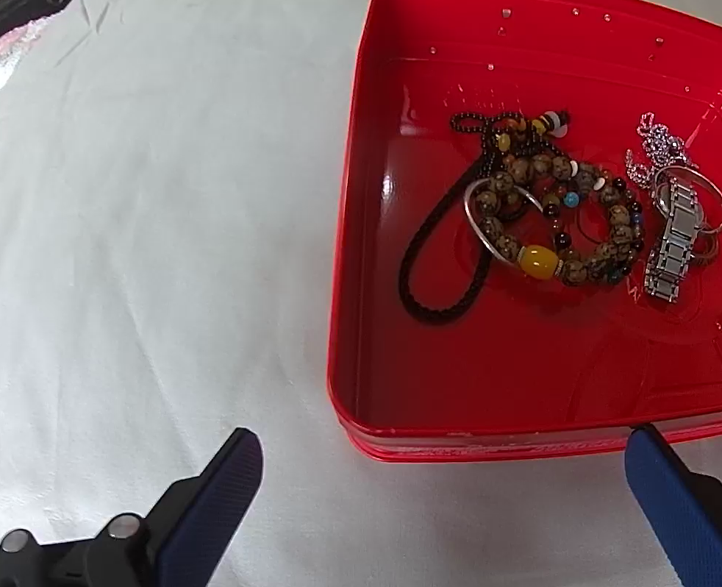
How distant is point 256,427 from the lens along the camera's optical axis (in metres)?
0.17

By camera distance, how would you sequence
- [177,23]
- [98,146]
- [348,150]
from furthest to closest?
1. [177,23]
2. [98,146]
3. [348,150]

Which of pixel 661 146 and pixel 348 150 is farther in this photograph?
pixel 661 146

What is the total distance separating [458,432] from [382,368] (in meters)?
0.08

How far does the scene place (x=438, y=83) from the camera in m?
0.24

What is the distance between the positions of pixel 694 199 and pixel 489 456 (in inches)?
6.34

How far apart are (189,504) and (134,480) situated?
0.345ft

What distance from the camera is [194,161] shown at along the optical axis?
225mm

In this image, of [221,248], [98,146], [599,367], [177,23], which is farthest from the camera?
[177,23]

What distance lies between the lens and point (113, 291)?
195 mm

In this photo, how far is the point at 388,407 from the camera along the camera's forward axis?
0.17 meters

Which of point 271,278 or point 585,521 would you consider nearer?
point 585,521

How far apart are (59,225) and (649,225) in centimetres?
32.4

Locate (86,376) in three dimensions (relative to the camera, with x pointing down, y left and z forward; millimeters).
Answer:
(37, 129, 178)

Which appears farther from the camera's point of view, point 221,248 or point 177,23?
point 177,23

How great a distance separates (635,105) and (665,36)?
0.175 ft

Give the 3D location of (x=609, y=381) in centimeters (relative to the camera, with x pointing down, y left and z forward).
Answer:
(3.7, -10.2, 16.4)

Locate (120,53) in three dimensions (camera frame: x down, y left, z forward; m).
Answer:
(-0.186, 0.200, 0.286)

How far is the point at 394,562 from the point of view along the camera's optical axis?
141mm

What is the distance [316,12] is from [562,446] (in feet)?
1.03

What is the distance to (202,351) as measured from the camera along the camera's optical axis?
180mm

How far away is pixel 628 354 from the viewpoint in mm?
168

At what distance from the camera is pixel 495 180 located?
184mm
